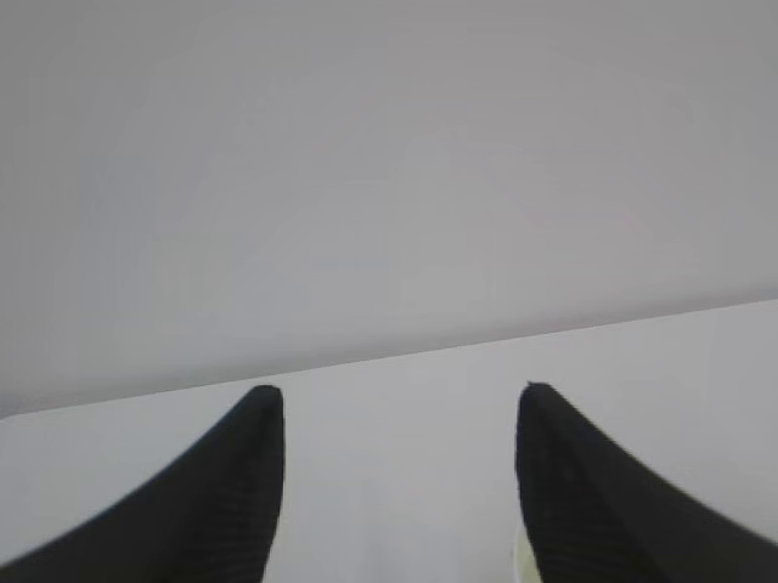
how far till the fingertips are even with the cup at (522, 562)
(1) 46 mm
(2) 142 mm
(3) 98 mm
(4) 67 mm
(3) 98 mm
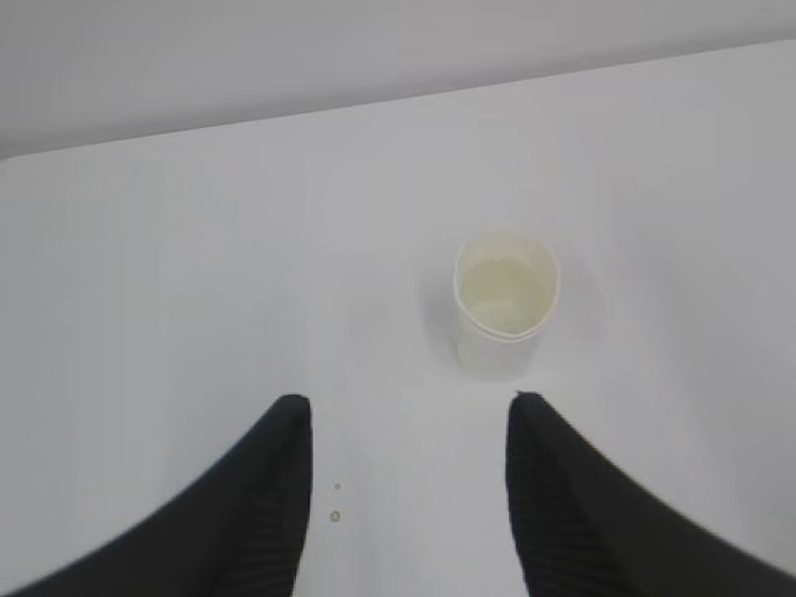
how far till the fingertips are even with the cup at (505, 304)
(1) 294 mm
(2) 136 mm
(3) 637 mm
(1) 294 mm
